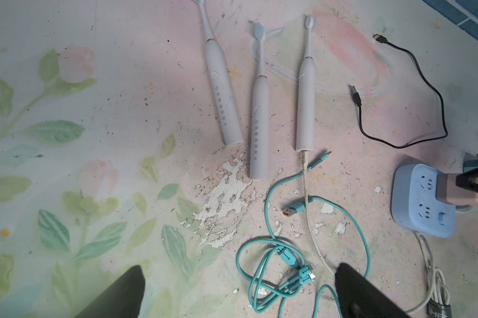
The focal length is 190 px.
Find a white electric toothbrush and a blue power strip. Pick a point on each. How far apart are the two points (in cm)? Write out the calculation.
White electric toothbrush: pixel (306, 78), depth: about 28.5 cm
Blue power strip: pixel (420, 213), depth: about 29.1 cm
Offset across the image: about 25.4 cm
Depth offset = 29.1 - 28.5 = 0.6 cm
Straight-line distance = sqrt(offset across the image^2 + depth offset^2) = sqrt(25.4^2 + 0.6^2) = 25.4 cm
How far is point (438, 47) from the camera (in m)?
0.399
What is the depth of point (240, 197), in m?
0.258
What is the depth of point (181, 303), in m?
0.225
